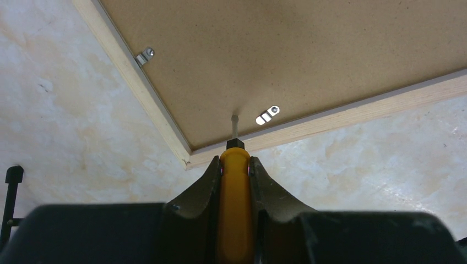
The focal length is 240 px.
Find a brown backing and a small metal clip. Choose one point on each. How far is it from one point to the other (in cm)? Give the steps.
Brown backing: at (304, 55), depth: about 17.2 cm
Small metal clip: at (145, 56), depth: about 19.5 cm
Gap across the image: about 12.4 cm
Depth gap = 19.5 - 17.2 = 2.3 cm
Total distance = sqrt(gap across the image^2 + depth gap^2) = sqrt(12.4^2 + 2.3^2) = 12.6 cm
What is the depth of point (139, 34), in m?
0.186
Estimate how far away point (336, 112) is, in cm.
18.1
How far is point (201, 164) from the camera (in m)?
0.228
